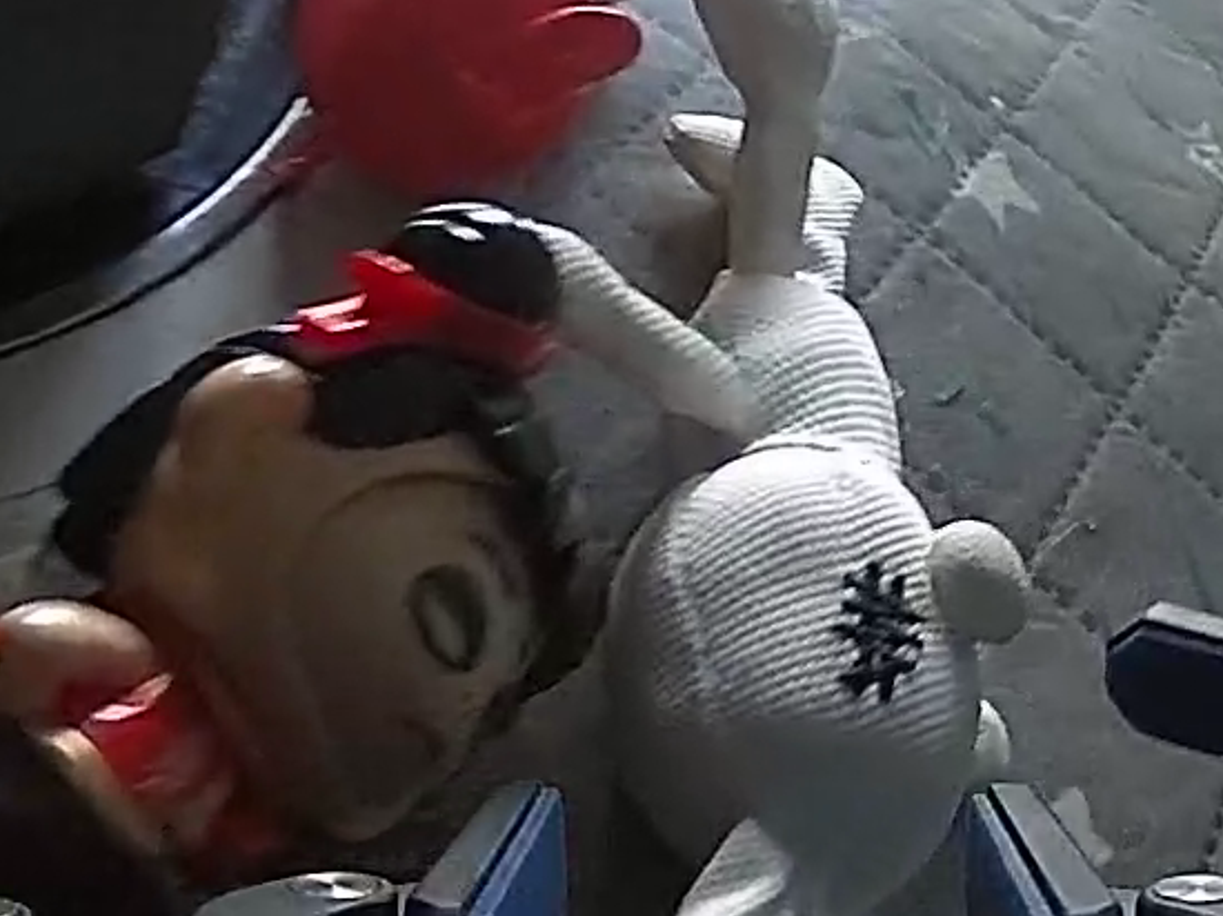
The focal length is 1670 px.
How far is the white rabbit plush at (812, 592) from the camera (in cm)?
19.9
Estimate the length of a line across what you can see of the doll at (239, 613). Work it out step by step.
True span ~ 5.0 cm
Endpoints: (88, 444), (414, 809)
Span in the image = sqrt((414 - 88)**2 + (809 - 444)**2) = 489 px
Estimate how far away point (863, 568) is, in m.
0.189
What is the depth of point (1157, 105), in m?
0.396
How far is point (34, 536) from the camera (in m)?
0.195
